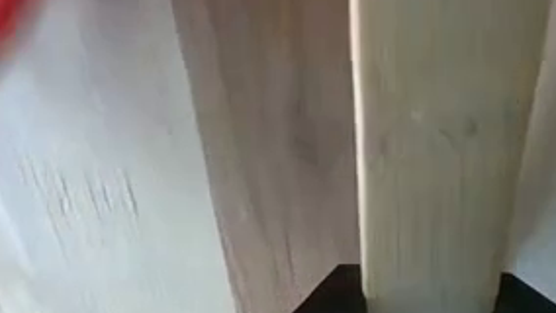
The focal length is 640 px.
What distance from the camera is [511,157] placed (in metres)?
0.07

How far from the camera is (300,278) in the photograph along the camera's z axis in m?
0.10

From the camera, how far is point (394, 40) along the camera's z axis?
0.216 feet

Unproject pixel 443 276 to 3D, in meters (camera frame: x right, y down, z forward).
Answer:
(0.023, 0.016, 0.084)

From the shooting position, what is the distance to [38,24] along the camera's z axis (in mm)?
91

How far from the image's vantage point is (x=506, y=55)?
66 mm

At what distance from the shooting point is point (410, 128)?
0.07 m

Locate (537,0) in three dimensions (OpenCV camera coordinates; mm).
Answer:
(26, -16, 61)

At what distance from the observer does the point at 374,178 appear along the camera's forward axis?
0.08m

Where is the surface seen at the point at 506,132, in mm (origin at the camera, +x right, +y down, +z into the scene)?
(26, -3, 71)

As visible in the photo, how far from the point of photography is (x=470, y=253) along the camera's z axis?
81 millimetres

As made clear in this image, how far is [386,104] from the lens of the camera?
0.07 meters
